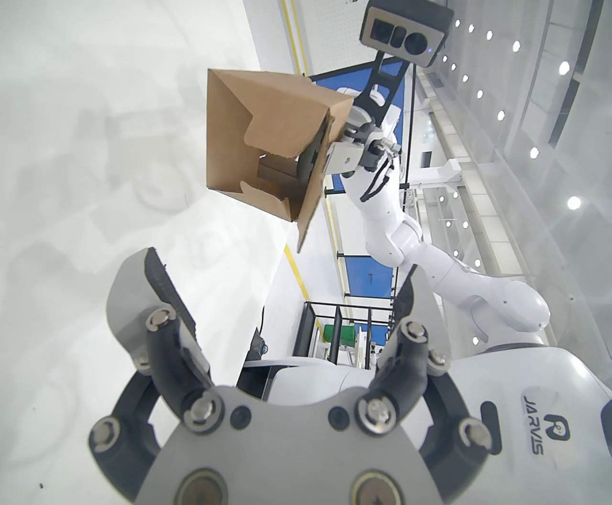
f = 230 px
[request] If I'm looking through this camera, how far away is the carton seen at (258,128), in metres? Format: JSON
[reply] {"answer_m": 0.138}
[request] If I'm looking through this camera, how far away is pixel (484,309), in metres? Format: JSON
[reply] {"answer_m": 0.464}
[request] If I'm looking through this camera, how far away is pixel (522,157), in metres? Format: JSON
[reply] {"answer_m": 3.785}
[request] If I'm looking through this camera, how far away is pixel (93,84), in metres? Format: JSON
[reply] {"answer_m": 0.176}
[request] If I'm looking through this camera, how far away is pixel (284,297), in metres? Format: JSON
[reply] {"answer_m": 2.114}
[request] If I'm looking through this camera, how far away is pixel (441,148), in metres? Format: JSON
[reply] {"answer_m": 5.230}
